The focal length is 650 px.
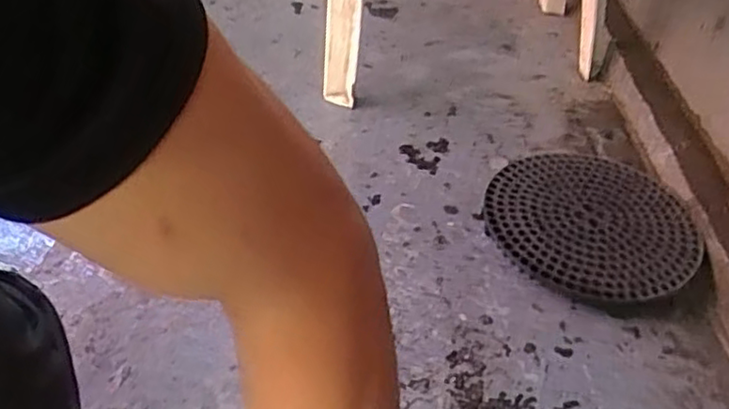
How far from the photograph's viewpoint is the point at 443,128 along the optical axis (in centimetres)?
100.2

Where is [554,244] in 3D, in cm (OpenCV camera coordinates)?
(22.5, 4.7, 77.4)

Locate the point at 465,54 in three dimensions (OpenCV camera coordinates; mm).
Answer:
(180, -267, 1164)

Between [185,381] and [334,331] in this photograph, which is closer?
[334,331]

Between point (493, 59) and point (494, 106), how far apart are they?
0.146 m

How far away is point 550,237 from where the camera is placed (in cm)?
78.5

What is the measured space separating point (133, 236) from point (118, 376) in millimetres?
490

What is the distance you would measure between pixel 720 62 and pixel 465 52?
0.407 metres

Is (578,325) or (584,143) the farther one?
(584,143)

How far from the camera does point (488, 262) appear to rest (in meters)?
0.795

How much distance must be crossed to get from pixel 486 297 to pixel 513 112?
0.407 metres

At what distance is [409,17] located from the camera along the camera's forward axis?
1.267 metres

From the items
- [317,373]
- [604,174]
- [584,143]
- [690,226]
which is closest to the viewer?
[317,373]

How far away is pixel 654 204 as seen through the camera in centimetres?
84.6

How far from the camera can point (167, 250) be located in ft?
0.720

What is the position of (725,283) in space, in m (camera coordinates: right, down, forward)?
(0.410, 0.090, 0.742)

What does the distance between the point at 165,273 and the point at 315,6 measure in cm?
109.8

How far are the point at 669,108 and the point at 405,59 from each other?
1.448ft

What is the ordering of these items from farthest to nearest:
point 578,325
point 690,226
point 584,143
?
point 584,143
point 690,226
point 578,325

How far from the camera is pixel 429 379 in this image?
2.171 feet

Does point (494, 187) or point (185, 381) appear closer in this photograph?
point (185, 381)

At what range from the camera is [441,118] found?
1.016 m

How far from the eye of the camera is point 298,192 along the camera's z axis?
0.259 metres
